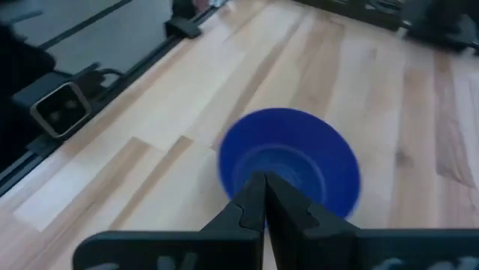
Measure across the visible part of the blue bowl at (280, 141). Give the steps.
True span: about 11.8 cm
Opposite edges: (220, 146), (358, 170)
Span in pixels = sqrt((358 - 220)^2 + (170 - 146)^2) = 140 px
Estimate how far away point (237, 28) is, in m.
0.39
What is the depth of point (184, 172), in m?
0.23
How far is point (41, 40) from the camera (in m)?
1.66
